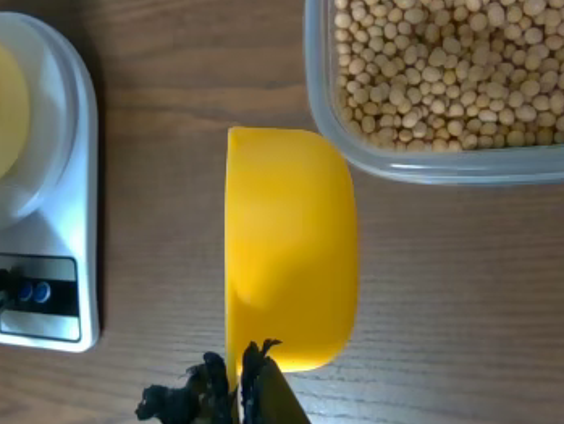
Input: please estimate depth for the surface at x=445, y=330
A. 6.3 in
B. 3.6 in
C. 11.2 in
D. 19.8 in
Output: C.
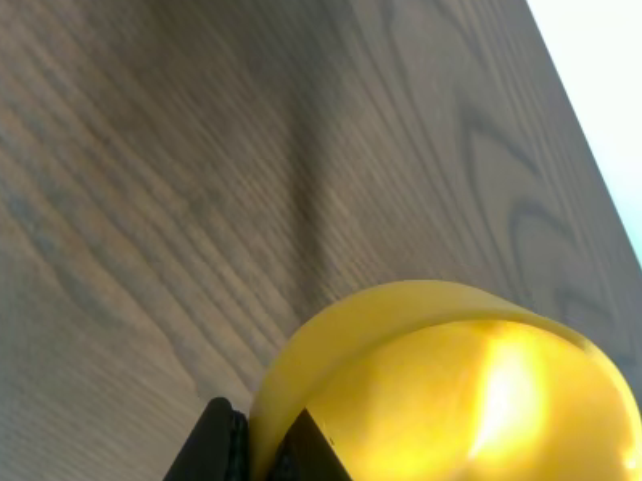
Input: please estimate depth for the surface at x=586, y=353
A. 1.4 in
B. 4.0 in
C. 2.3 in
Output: B.
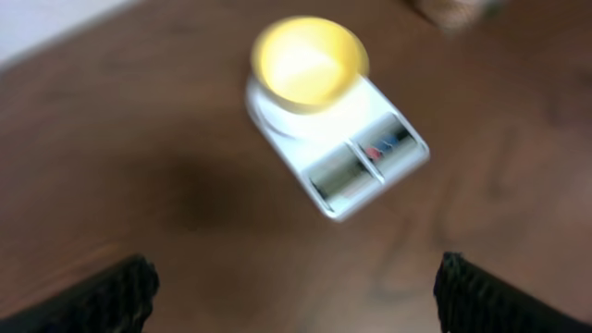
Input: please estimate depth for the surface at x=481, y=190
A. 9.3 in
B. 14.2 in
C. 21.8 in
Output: B.
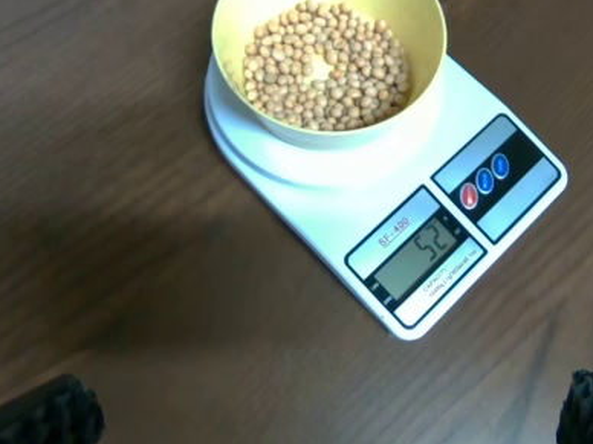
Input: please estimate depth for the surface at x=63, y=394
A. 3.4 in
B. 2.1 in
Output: A.
